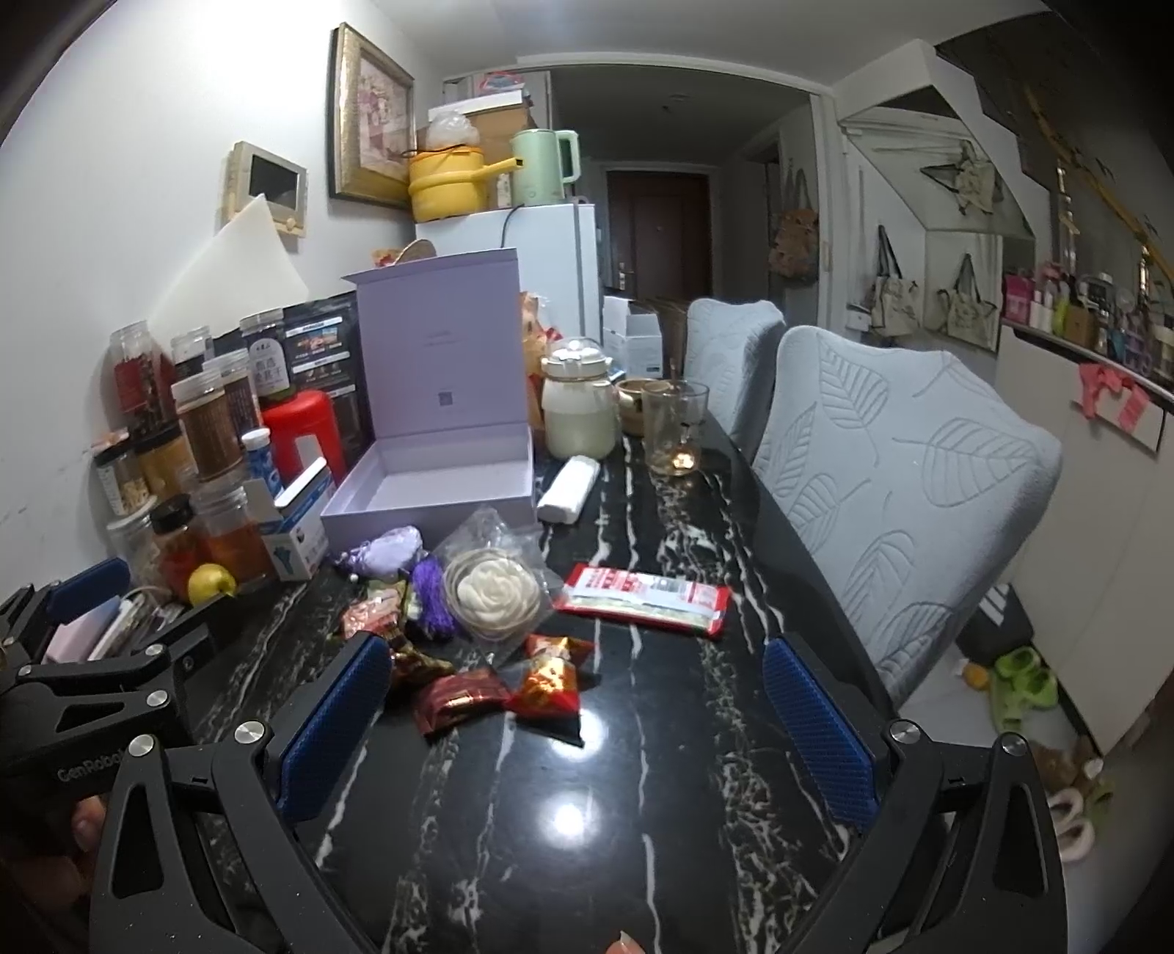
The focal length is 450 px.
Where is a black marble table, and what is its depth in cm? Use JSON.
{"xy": [588, 808], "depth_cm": 21.1}
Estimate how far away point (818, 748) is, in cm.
7.6
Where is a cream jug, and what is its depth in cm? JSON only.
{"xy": [580, 404], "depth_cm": 56.3}
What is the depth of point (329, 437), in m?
0.486
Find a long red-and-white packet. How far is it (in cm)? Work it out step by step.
Location: (646, 599)
Opposite edges: (564, 584), (725, 614)
Size in the image = √((725 - 564)² + (614 - 584)²) = 164 px
True size ≈ 13.7 cm
Distance from the camera = focal length × true size / size in the image = 450 × 13.7 / 164 = 37.6 cm
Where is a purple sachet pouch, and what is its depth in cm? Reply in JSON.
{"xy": [389, 555], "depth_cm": 37.6}
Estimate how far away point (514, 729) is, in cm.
26.2
